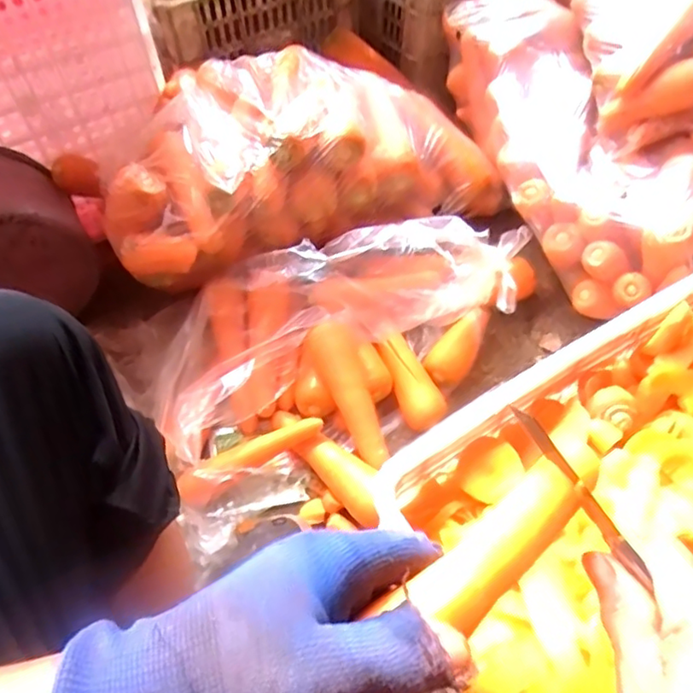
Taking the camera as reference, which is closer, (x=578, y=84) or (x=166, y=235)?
(x=166, y=235)

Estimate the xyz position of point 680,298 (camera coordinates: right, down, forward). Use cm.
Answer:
(29.3, -4.2, 52.9)

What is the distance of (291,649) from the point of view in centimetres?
21.0

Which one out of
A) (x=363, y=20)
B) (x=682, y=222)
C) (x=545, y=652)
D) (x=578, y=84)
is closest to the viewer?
(x=545, y=652)

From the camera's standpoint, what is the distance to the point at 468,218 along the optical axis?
89.3 cm

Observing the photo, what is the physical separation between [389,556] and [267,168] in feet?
1.795

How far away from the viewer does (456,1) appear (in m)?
0.856

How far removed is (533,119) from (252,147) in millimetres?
363

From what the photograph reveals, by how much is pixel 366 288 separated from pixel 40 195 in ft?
1.362

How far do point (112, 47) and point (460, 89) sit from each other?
48.2 cm

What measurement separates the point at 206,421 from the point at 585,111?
23.24 inches

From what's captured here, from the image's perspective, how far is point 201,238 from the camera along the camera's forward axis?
0.712 metres

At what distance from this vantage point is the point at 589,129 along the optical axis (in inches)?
29.04

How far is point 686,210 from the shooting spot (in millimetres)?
647

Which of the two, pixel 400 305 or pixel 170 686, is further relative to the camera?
pixel 400 305

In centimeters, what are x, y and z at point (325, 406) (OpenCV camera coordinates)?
(-2.6, 7.4, 74.0)

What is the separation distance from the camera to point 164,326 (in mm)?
791

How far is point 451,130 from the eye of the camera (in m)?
0.847

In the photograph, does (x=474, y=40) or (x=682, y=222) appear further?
(x=474, y=40)

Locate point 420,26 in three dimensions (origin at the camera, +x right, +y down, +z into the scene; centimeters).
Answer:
(11.1, -48.2, 90.9)

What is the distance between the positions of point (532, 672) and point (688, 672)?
15.6cm

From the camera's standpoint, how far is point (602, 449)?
485 mm

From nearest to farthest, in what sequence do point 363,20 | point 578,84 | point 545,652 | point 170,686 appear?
point 170,686 → point 545,652 → point 578,84 → point 363,20
